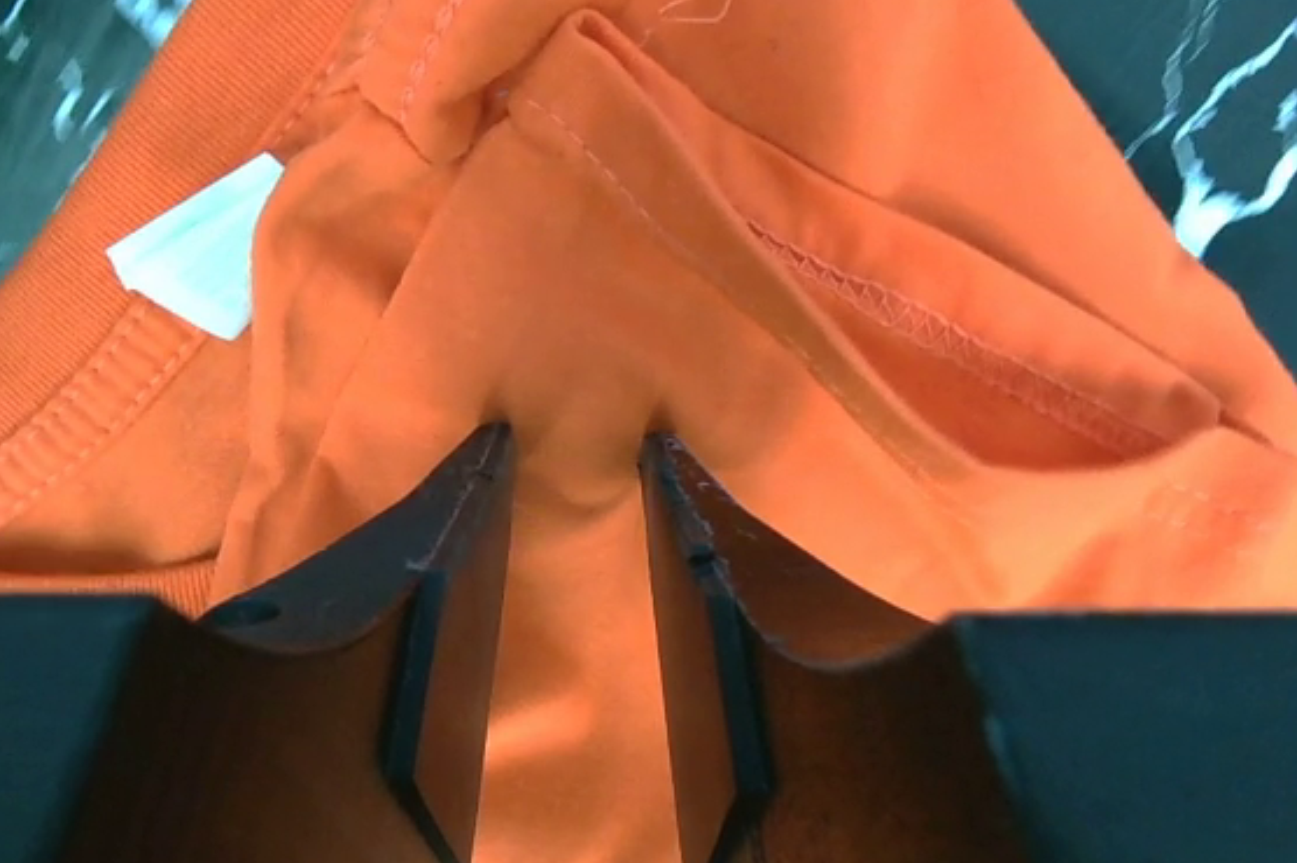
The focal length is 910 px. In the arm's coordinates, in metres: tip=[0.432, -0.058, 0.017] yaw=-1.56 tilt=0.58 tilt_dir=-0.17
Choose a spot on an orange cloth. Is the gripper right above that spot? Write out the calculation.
Orange cloth: at (668, 127)
Where the gripper would land: (575, 452)
Offset right in the picture ≈ 0.013 m
Offset up in the picture ≈ 0.053 m
Picture right, in the arm's axes = (cos(yaw), sin(yaw)) = (cos(-1.56), sin(-1.56)) = (0.011, -1.000)
Picture up, in the arm's axes = (-sin(yaw), cos(yaw)) = (1.000, 0.011)
Move = offset right × picture right + offset up × picture up = 0.013 × (0.011, -1.000) + 0.053 × (1.000, 0.011) = (0.053, -0.012) m
New position = tip + move = (0.432, -0.058) + (0.053, -0.012) = (0.485, -0.070) m
Distance to move = √(0.053² + (-0.012)²) = 0.054 m
Lined up (within 0.02 m)? 0.054 ≥ 0.02, so no
